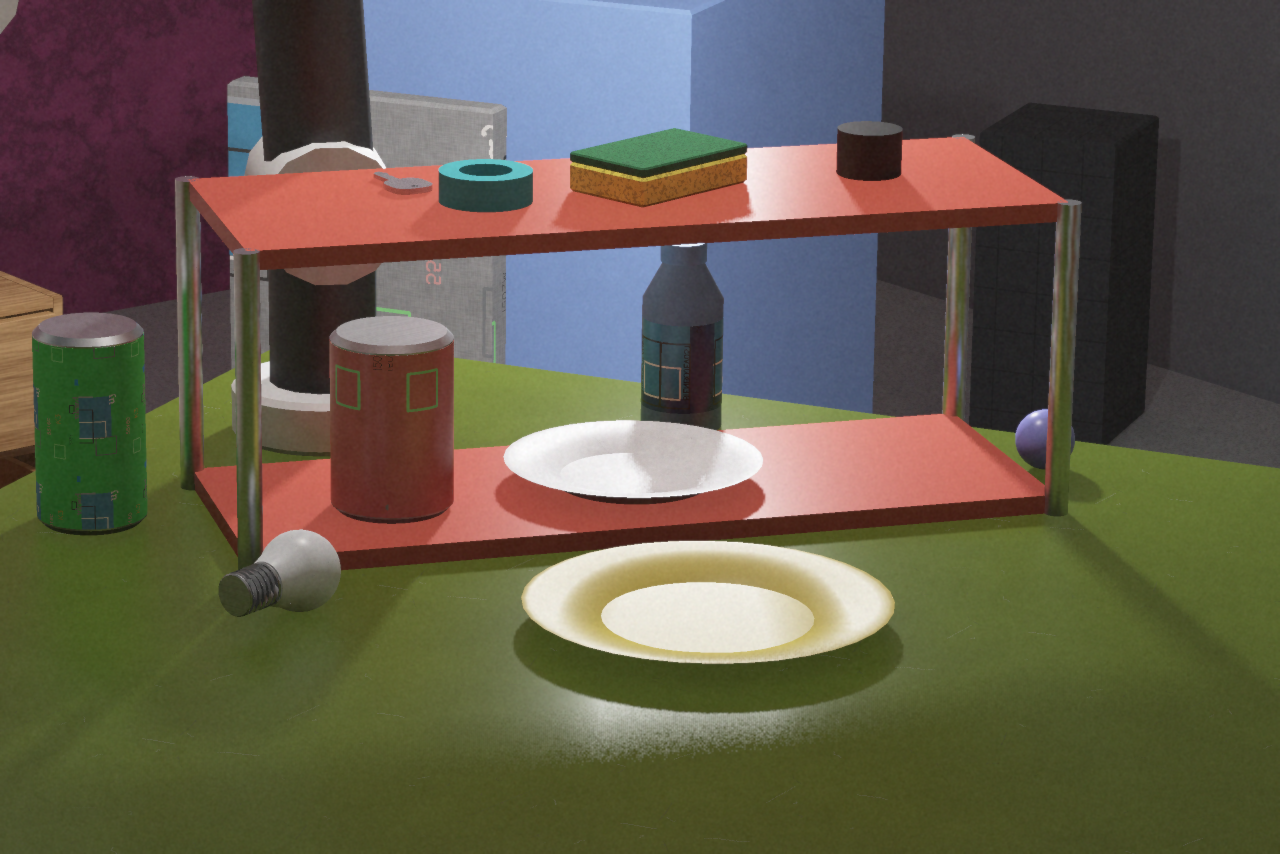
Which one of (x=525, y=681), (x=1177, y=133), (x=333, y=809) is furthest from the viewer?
(x=1177, y=133)

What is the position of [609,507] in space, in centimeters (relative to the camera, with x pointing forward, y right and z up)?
(258.5, -1.8, -4.9)

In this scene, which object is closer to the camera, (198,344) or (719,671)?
(719,671)

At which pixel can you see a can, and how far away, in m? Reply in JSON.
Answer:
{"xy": [392, 419], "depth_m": 2.526}

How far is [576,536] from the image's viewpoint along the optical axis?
2539 mm

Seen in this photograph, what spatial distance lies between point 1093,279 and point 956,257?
122.72 inches

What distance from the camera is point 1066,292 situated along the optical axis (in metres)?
2.58

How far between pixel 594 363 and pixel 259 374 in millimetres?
1904

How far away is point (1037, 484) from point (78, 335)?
594 millimetres

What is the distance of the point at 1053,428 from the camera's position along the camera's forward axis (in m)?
2.60

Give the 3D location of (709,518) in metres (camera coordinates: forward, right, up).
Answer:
(2.568, 0.042, -0.055)

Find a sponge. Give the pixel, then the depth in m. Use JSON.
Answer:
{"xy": [658, 167], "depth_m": 2.541}

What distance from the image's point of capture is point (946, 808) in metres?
2.16

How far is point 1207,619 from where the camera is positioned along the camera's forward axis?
2440 millimetres

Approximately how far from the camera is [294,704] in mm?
2288

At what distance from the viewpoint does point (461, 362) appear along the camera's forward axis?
2.93m

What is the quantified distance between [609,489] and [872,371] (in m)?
2.24

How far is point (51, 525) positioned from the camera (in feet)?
8.40

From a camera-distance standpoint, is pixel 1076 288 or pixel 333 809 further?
pixel 1076 288
